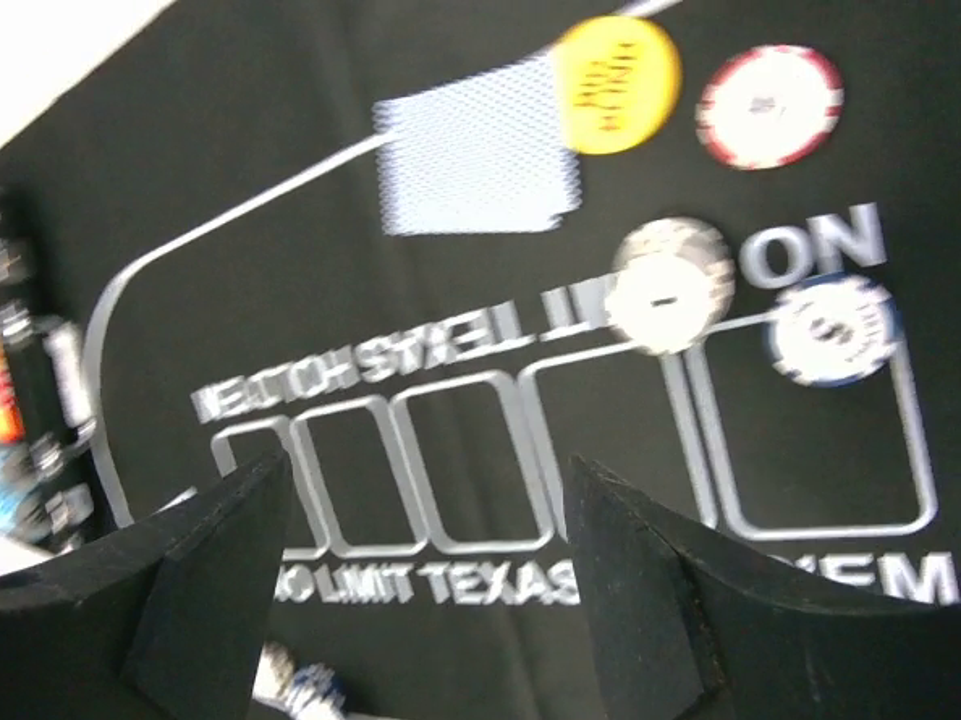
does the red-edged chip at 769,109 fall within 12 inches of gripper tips yes
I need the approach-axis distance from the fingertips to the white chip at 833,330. Roughly 0.077 metres ahead of the tips.
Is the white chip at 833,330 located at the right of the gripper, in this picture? yes
